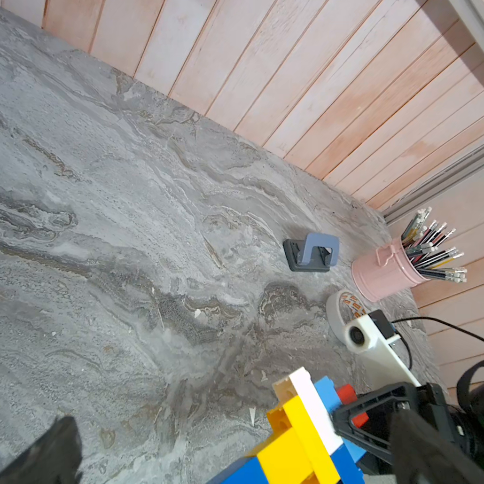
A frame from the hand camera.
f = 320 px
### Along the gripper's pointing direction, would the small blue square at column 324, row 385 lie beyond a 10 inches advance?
no

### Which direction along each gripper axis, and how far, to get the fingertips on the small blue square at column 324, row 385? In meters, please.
0.074 to the right, 0.128 down, 0.123 forward

